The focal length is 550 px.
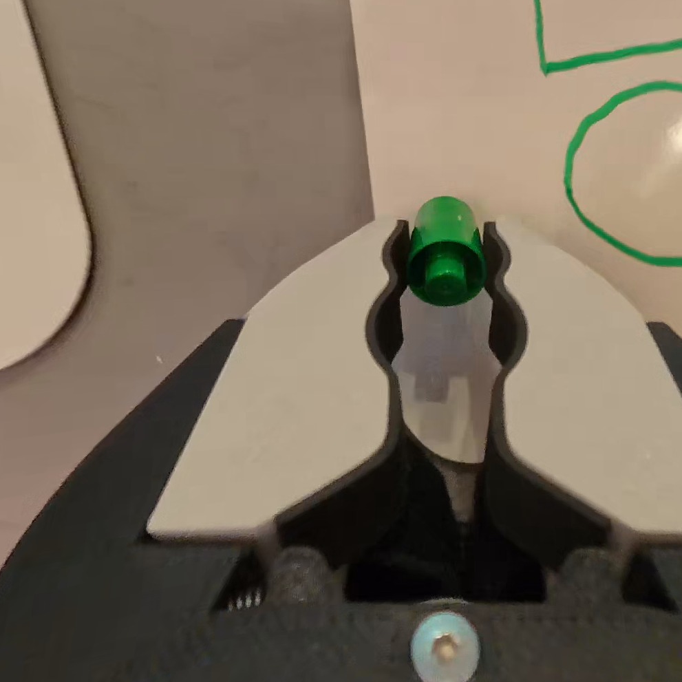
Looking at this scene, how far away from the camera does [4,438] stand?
0.160 metres

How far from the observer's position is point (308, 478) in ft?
0.239

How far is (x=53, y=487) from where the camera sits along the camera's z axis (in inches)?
6.26

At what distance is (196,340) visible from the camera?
155 mm

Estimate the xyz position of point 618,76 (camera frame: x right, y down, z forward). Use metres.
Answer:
(0.081, -0.078, 0.141)

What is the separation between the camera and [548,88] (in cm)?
14.4

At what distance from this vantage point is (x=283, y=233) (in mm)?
153

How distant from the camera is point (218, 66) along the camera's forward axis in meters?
0.154

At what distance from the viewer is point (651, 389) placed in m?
0.074

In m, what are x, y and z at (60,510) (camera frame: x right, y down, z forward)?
(-0.031, 0.018, 0.075)

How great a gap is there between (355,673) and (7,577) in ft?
0.129

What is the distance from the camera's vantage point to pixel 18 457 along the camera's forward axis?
0.160 meters

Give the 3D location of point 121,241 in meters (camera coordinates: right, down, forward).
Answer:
(-0.055, -0.028, 0.157)
